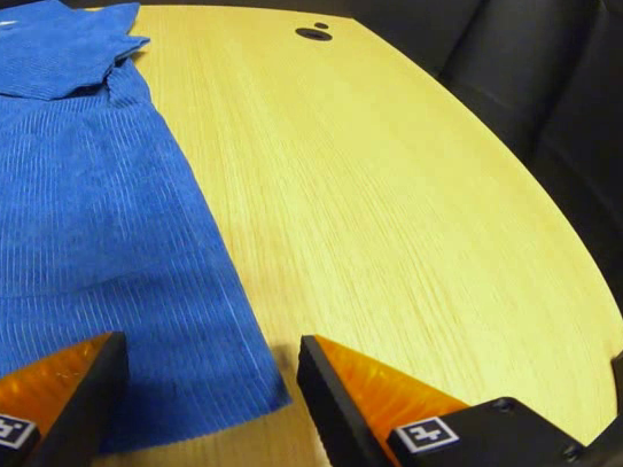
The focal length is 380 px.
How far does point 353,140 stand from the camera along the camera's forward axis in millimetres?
286

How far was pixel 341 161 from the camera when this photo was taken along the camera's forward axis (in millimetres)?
263

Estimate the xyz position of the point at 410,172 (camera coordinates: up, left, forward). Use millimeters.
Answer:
(51, -79, 278)

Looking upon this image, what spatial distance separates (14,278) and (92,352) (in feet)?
0.213

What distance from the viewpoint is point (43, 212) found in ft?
0.505

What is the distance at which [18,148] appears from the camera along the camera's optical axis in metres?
0.172

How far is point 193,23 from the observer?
1.328 feet

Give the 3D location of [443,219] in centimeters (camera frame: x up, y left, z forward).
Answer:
(0.9, -9.5, 25.2)

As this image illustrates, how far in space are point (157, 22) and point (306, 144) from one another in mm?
338

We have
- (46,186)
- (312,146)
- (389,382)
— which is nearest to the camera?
(389,382)

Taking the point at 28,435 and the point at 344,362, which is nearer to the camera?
the point at 28,435

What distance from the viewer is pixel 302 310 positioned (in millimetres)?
177

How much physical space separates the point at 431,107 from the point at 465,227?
19.6 centimetres

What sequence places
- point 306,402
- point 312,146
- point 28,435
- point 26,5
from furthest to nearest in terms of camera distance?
point 26,5
point 312,146
point 306,402
point 28,435

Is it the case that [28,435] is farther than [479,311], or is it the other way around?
[479,311]

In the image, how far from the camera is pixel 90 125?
0.665ft

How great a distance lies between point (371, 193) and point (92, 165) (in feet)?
0.593

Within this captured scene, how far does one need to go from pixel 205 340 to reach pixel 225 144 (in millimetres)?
156

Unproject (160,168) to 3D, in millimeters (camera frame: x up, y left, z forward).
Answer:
(43, 87, 197)

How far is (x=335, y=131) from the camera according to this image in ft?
0.947

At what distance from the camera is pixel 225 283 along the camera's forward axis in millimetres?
166

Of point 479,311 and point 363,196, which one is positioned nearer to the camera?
point 479,311

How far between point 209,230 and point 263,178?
0.065 metres
